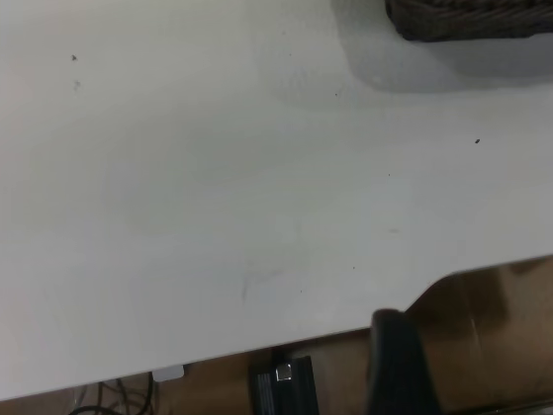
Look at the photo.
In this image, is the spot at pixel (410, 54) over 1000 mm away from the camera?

No

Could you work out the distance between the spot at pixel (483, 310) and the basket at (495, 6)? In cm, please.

91.1 cm

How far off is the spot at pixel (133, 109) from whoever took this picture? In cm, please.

45.5 cm

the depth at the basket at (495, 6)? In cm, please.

37.7 cm

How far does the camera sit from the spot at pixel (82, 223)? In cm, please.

42.4 cm

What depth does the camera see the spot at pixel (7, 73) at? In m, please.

0.459 m

